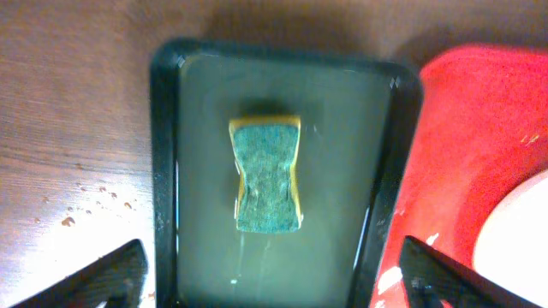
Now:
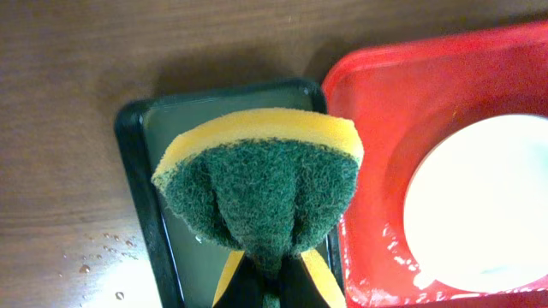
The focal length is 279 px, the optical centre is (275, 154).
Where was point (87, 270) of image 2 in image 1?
[71, 225]
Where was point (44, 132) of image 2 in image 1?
[53, 48]
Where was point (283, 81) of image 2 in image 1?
[376, 61]
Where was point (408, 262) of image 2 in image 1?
hidden
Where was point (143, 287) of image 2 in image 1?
hidden
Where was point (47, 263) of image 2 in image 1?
[24, 205]
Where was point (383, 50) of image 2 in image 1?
[497, 55]
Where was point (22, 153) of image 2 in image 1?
[19, 68]
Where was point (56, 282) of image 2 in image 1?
[30, 229]
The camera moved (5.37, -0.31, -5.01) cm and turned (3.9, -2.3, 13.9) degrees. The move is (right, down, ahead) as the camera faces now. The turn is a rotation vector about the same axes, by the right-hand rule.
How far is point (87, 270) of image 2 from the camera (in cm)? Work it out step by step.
In image 1: (71, 225)
Lens distortion: small
Without the rotation = (71, 225) rotated by (-3.9, 2.3, -13.9) degrees = (108, 289)
Parallax in x = 108 − 87 = 21 px
Pixels from centre = 108 − 275 = -167 px
Depth = (focal length × move right − pixels from centre × move ahead) / parallax = (279 × 5.37 − (-167) × (-5.01)) / 21 = (1498.23 − 836.67) / 21 = 661.56 / 21 = 31.5 cm
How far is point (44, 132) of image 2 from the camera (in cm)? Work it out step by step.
In image 1: (53, 48)
Lens distortion: small
Without the rotation = (53, 48) rotated by (-3.9, 2.3, -13.9) degrees = (58, 124)
Parallax in x = 58 − 44 = 14 px
Pixels from centre = 58 − 275 = -217 px
Depth = (focal length × move right − pixels from centre × move ahead) / parallax = (279 × 5.37 − (-217) × (-5.01)) / 14 = (1498.23 − 1087.17) / 14 = 411.06 / 14 = 29.4 cm
